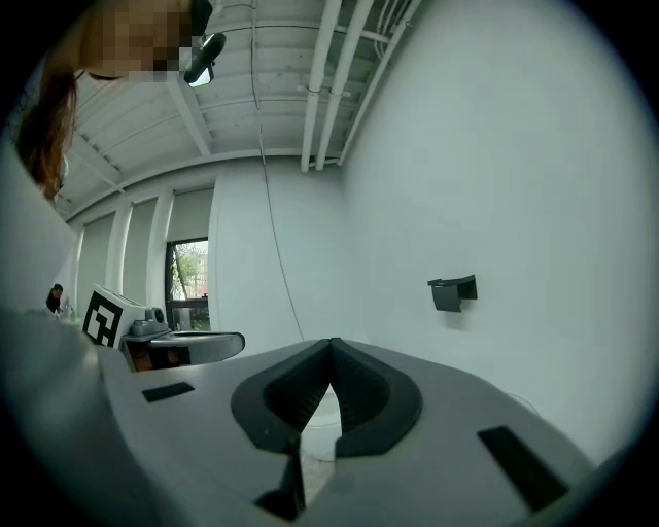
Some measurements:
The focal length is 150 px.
Depth of pixel 389,153 from the viewer, in cm? No need to be exact.
Roughly 89 cm.
Tell me how far into the scene pixel 396,340 sits, measured from the camera. Use cm. No need to be exact.
Roughly 98 cm.
Pixel 423,192 is how far from the camera, in cm? No need to be exact.
Roughly 69 cm.
Am I right that pixel 246,170 is closer to the camera than pixel 382,231, or not?
No.
In this picture, how far from the camera is pixel 306,137, in cm? No need to be exact.
Roughly 121 cm.
What's the z-distance of pixel 332,269 from the camera, in cm? No need to be exact.
Roughly 154 cm.
